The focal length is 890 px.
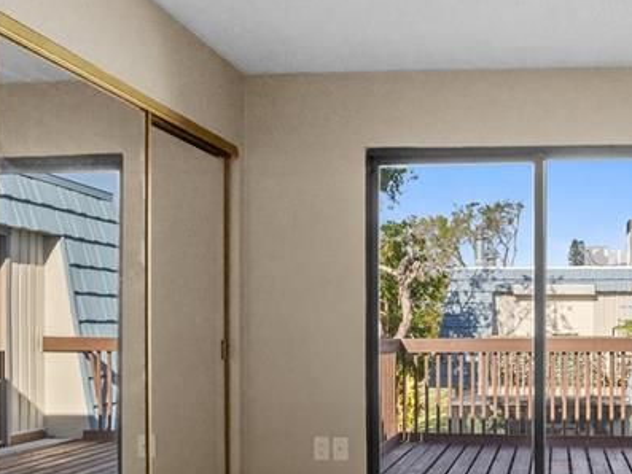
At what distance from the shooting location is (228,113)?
4568mm

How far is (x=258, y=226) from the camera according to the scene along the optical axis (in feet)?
15.4

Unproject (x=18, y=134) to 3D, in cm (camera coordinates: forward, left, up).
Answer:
(287, 83, 28)

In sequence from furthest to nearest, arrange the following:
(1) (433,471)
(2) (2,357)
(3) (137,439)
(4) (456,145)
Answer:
(1) (433,471), (4) (456,145), (3) (137,439), (2) (2,357)

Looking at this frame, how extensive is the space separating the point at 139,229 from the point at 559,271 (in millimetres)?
3203

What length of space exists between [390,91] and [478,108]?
45 cm

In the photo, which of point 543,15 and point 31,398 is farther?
point 543,15

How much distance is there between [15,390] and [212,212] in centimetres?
173

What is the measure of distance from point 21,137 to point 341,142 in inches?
78.7

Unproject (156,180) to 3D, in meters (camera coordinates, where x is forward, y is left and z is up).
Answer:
(3.81, 0.61, 0.21)

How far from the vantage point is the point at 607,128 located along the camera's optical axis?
4266 millimetres

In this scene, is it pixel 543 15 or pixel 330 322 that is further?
pixel 330 322

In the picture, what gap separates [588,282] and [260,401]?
2.55 metres

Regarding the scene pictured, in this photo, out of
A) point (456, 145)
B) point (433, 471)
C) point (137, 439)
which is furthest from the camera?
point (433, 471)

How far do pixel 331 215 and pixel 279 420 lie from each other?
1.07 metres

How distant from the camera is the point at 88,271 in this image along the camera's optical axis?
3.25m

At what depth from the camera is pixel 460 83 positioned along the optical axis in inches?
177

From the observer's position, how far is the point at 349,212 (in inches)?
180

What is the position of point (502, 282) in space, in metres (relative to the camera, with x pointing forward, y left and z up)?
(5.77, -1.23, -0.29)

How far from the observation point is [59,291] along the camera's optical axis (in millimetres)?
3080

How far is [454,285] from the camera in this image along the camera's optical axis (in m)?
5.91

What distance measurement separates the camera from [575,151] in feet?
14.1

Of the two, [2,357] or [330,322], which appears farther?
[330,322]
